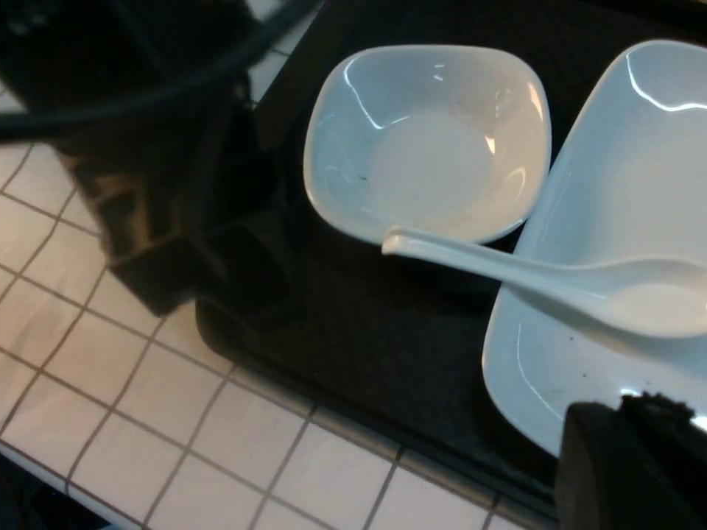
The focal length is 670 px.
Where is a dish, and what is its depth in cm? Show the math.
Location: (428, 140)
Edges: (305, 145), (549, 145)
Apparent span = 549 - 305 = 244 px
Real span ≈ 12.8 cm
Distance from the camera = focal length * real span / apparent span = 670 * 12.8 / 244 = 35.1 cm
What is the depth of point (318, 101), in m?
0.367
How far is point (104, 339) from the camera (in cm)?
36.5
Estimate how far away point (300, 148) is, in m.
0.378
